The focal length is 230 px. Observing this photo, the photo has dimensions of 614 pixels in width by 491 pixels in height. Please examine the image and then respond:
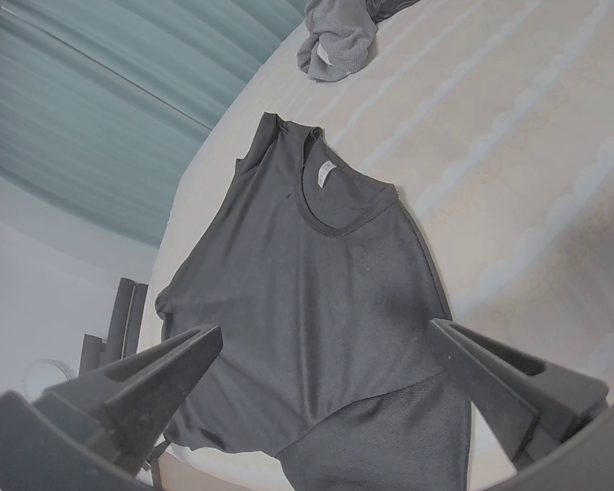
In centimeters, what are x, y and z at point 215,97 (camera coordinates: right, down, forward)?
(-62.6, -96.4, 126.6)

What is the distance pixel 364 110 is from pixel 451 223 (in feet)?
0.599

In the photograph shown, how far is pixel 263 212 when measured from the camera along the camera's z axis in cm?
32.5

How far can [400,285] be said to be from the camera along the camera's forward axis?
0.150 m

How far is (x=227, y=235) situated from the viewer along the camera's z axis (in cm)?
39.3

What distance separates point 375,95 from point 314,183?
13.6 centimetres

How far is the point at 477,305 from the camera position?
0.378ft

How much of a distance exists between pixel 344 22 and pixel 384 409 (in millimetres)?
452

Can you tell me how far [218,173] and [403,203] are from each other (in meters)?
0.601

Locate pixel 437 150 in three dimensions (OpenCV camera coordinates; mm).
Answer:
(109, -76, 160)

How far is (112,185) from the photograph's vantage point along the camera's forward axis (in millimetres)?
1640

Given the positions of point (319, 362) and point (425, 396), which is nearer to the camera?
point (425, 396)

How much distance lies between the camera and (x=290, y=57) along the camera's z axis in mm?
600

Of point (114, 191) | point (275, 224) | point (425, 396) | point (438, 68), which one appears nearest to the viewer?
point (425, 396)

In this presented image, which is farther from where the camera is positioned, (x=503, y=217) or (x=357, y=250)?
(x=357, y=250)

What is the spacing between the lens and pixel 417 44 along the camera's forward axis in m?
0.203

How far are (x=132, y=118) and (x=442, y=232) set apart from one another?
6.375ft

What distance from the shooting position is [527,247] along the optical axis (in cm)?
10.0

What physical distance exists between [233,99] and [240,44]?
1.191 ft

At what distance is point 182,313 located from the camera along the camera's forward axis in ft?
1.491

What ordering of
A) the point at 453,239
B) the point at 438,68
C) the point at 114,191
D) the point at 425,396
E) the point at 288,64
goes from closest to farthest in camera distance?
the point at 425,396 < the point at 453,239 < the point at 438,68 < the point at 288,64 < the point at 114,191

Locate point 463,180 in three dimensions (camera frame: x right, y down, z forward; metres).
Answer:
(0.115, -0.045, 0.139)

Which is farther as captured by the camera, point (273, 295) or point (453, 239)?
point (273, 295)
